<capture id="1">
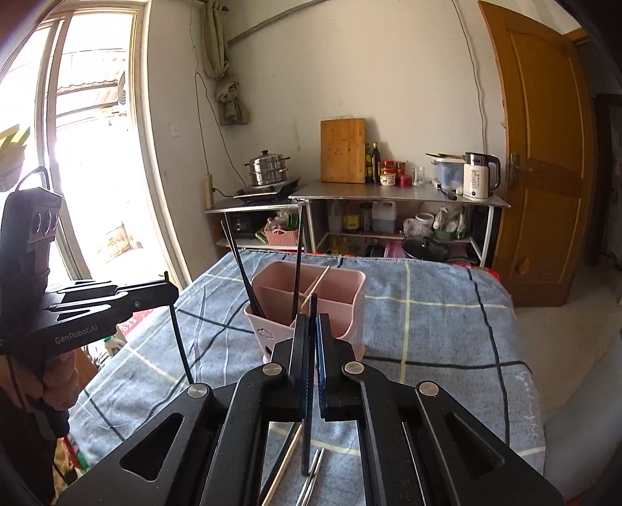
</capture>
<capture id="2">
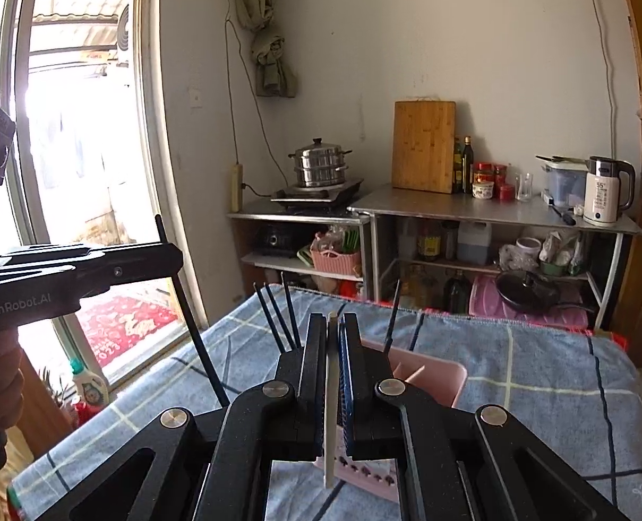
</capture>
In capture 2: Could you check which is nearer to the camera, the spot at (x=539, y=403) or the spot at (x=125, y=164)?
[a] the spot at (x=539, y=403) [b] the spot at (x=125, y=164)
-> a
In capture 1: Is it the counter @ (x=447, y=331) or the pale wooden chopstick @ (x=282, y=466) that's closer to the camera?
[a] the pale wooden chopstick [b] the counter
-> a
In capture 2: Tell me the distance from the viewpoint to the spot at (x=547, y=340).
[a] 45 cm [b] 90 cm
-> a
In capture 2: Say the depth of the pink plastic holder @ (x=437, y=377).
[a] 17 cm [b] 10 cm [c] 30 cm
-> c
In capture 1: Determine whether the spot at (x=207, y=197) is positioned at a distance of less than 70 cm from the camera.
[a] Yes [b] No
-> b
